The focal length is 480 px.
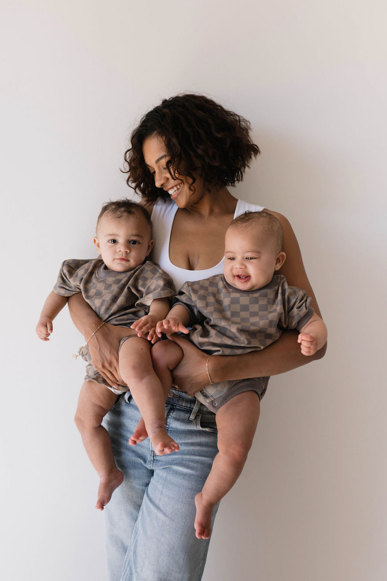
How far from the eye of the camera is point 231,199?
1789 millimetres

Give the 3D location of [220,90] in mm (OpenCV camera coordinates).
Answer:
(106, -789, 1912)

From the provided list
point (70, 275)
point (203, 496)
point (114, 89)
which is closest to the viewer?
point (203, 496)

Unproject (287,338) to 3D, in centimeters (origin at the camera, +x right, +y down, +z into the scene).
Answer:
(29, 15, 145)

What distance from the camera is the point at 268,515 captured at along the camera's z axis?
1893mm

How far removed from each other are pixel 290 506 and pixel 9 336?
4.25ft

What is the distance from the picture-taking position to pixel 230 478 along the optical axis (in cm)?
132

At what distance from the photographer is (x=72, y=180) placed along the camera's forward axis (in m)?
1.88

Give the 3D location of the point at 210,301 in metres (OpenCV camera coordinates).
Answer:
(0.05, 0.03, 1.43)

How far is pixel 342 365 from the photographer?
1877 mm

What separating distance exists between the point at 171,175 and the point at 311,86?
72 centimetres

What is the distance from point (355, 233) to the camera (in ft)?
6.10

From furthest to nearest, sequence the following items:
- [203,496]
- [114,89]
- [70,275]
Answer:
[114,89] → [70,275] → [203,496]

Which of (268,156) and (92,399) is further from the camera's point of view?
(268,156)

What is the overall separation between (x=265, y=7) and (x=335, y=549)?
2.13 m

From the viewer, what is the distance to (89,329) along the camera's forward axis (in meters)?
1.49

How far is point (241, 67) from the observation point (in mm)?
1901

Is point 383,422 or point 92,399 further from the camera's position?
point 383,422

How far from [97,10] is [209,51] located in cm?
45

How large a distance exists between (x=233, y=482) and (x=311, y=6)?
174 cm

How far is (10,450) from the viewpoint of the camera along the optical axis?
1.91 metres

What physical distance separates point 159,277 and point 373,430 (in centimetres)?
106

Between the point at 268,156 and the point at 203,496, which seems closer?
the point at 203,496
